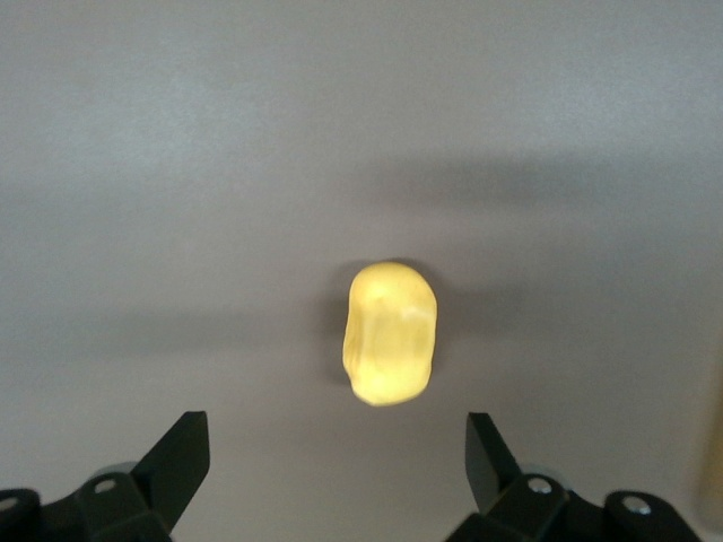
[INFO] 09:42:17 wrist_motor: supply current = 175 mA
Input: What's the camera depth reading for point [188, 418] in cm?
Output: about 14.2 cm
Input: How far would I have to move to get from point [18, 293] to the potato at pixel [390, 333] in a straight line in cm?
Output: about 24.7 cm
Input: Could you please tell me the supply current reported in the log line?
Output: The reported supply current is 175 mA.
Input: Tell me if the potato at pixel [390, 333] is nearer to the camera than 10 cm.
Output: no
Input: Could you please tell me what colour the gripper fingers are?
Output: The gripper fingers are black.
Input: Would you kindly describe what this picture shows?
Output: The picture shows a smooth, rounded yellow lump resting on a plain grey surface, with the two dark fingers of a gripper reaching in from the bottom corners.
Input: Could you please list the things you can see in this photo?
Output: I can see a smooth, rounded yellow object, two black gripper fingers and a plain grey surface.
